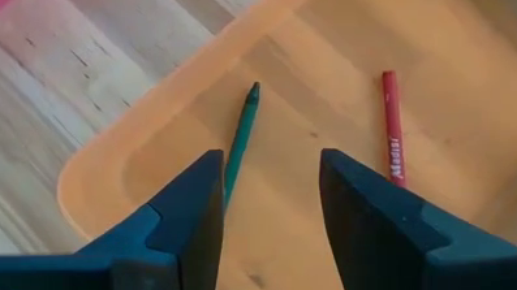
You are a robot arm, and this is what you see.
**If the picture were rotated 90 degrees clockwise, would the red crayon at column 393, row 125 appear below or above the green crayon at column 242, row 135?**
Below

**Moving the red crayon at column 393, row 125 which way, right or left, would make it more off-centre in the picture?**
Right

